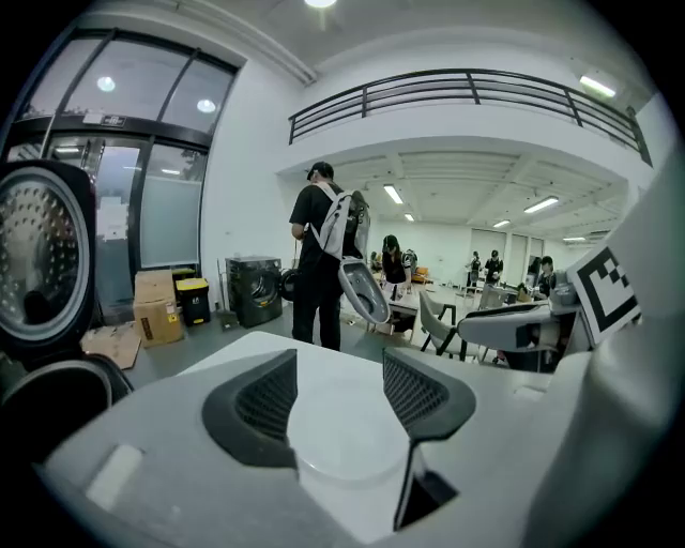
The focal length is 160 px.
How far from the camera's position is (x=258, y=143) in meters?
2.12

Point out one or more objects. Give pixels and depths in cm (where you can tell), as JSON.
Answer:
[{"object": "tray", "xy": [349, 441]}, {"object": "table", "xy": [331, 358], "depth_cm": 46.7}]

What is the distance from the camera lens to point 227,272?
6.097 feet

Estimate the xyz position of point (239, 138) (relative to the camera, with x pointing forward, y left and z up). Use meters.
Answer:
(1.837, 1.585, 2.071)

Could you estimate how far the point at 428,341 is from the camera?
1.29 m

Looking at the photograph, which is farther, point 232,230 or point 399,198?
point 399,198

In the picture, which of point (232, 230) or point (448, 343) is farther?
point (232, 230)

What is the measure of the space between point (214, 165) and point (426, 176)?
3.53 m

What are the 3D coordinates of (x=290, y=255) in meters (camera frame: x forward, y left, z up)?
(3.219, 1.033, 0.326)

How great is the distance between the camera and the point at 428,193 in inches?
135.33

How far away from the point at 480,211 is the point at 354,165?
12.415 ft

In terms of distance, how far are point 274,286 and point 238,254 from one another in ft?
2.23

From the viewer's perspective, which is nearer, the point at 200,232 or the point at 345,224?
the point at 345,224

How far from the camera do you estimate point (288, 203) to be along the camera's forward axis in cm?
293.4

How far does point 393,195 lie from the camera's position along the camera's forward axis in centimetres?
317.4

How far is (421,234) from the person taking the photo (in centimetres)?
523.0

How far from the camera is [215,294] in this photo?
6.850 feet

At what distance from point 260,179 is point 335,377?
3002 millimetres
